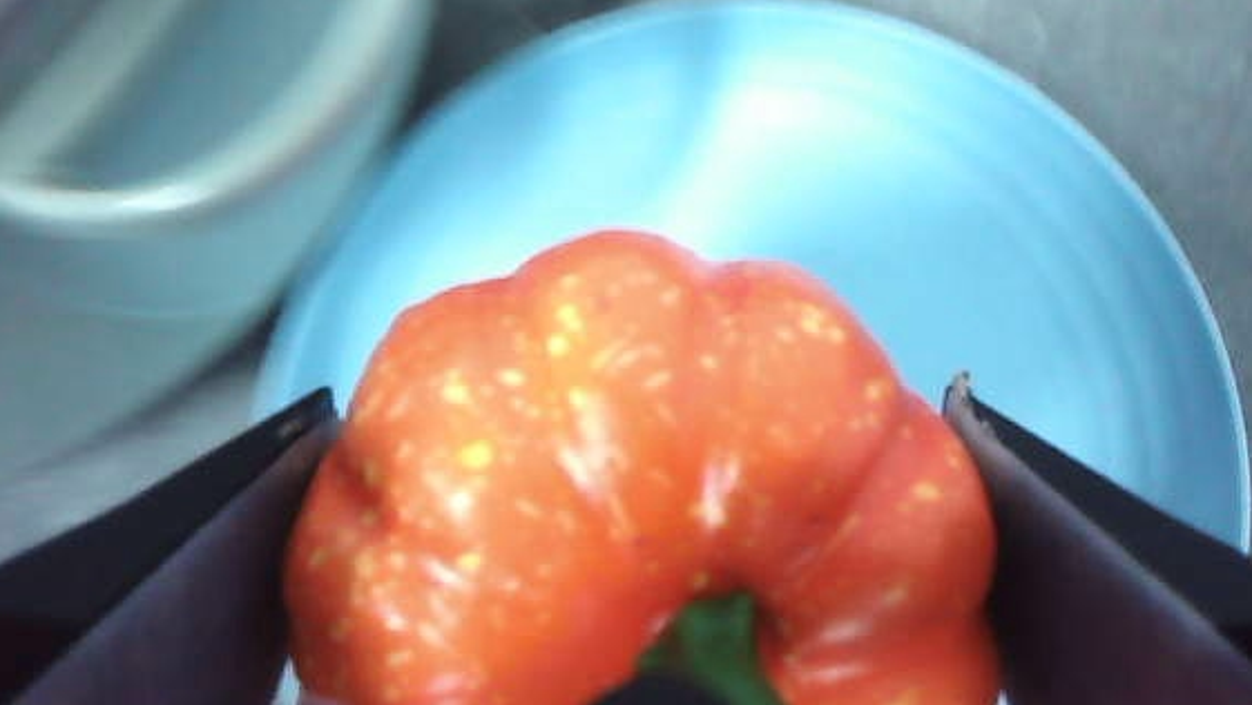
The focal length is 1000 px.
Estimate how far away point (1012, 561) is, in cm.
10.9
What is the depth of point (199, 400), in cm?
24.7
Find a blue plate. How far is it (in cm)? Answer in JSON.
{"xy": [824, 137], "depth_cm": 24.7}
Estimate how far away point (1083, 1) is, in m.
0.258
